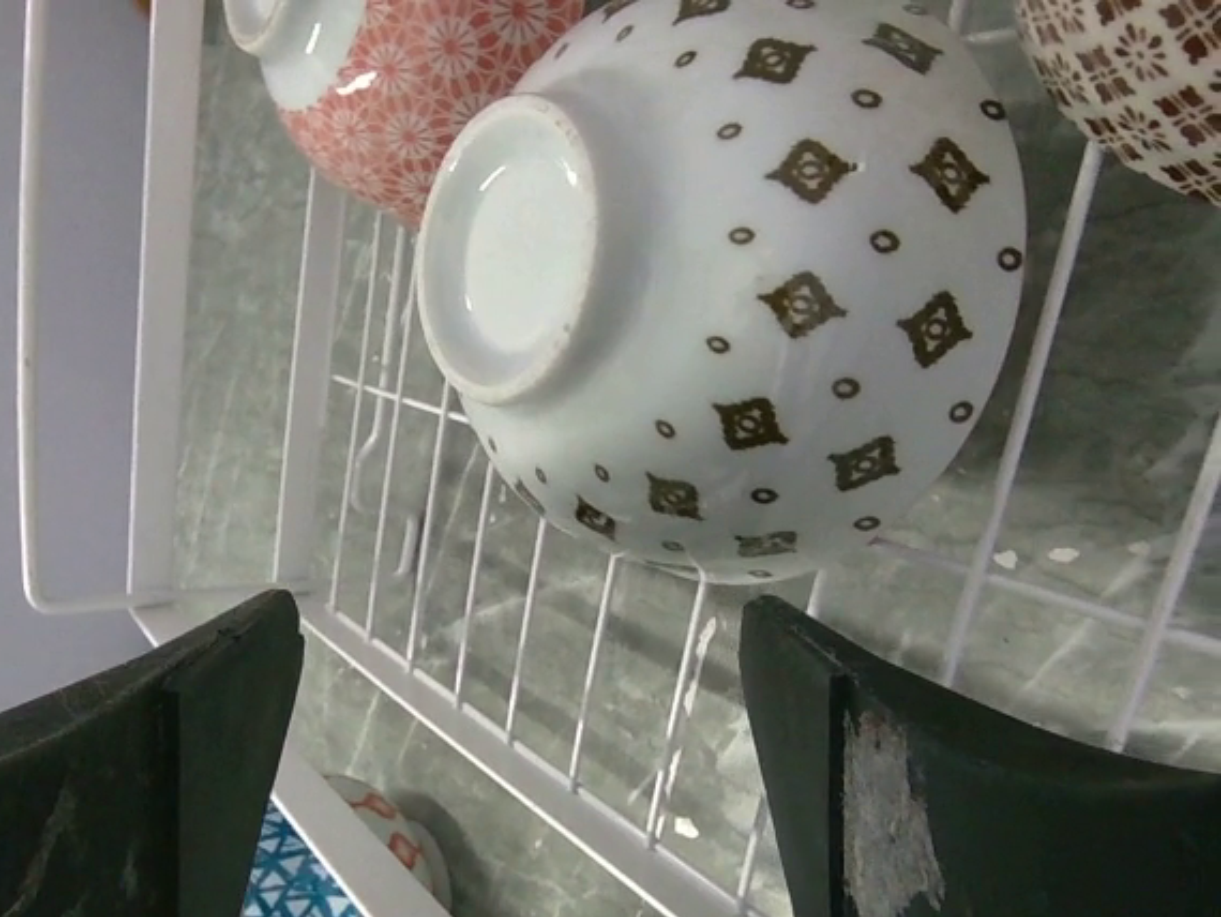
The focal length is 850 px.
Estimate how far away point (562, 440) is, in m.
0.139
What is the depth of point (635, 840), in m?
0.196
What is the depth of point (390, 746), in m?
0.375
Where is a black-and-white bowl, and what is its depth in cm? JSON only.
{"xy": [748, 279], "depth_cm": 11.6}
